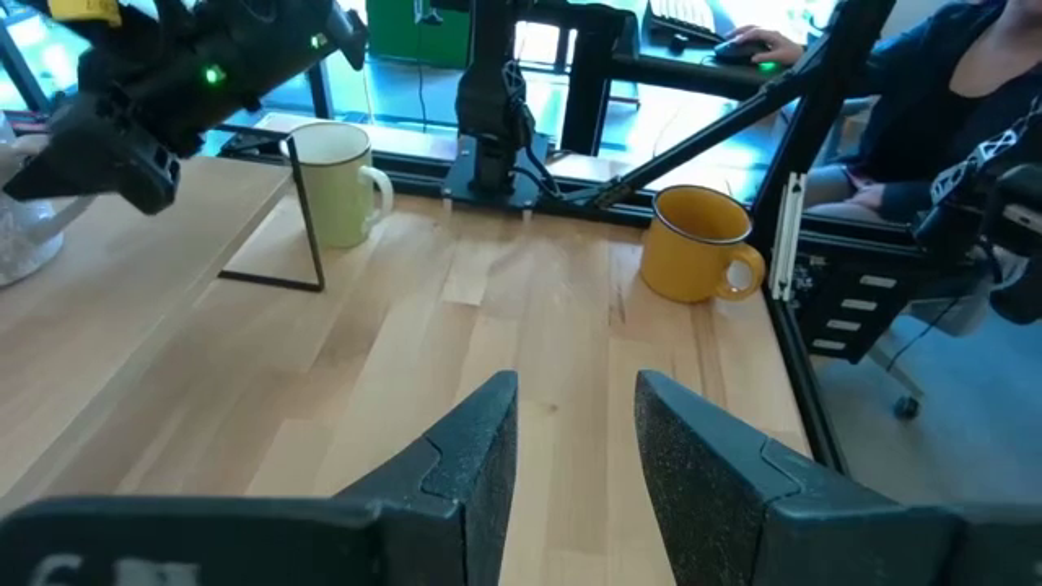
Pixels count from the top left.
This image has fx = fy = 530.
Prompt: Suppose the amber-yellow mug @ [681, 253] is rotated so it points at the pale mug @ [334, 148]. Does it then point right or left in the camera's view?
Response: left

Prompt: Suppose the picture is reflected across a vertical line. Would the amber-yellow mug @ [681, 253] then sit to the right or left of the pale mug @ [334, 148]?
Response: left

